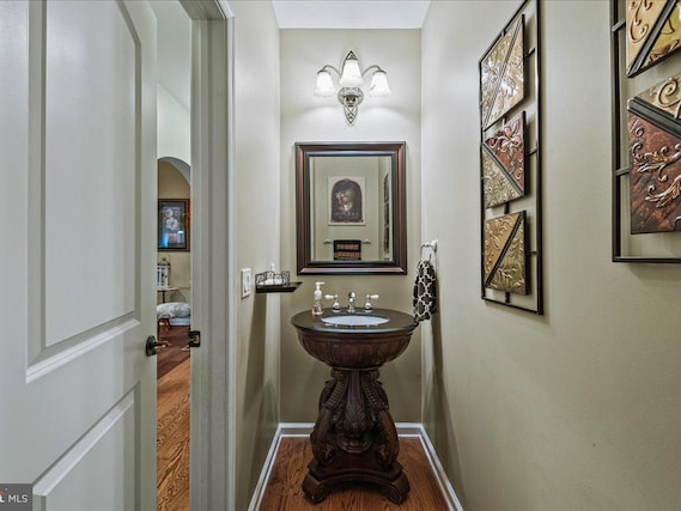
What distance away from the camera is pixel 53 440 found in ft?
2.00

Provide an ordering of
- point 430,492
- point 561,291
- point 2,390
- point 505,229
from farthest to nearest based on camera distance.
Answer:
point 430,492 > point 505,229 > point 561,291 > point 2,390

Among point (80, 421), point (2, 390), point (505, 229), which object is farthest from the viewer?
point (505, 229)

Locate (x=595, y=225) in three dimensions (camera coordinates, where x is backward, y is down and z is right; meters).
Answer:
(-0.82, -0.07, 0.57)

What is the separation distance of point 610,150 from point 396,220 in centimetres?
168

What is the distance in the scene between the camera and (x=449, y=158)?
6.00ft

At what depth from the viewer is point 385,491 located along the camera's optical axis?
5.98ft

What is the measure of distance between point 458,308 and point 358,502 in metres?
1.09

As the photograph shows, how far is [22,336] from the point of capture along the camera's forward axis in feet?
1.72

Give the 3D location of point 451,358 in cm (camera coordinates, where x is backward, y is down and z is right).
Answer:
(-182, 52, 56)

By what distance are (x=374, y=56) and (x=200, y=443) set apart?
8.07ft

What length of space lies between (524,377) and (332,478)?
1206 mm

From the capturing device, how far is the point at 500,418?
1.26 meters

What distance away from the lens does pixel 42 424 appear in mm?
581

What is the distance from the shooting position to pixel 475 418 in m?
1.49

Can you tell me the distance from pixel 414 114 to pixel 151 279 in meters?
2.05

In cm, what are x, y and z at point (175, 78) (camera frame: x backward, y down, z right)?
(-317, -158, -147)

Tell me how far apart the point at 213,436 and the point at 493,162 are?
1.41m

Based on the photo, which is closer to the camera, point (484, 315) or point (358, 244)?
point (484, 315)

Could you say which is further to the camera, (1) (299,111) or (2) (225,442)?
(1) (299,111)

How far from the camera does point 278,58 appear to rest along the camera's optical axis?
2399 mm

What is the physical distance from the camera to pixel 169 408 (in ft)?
8.64
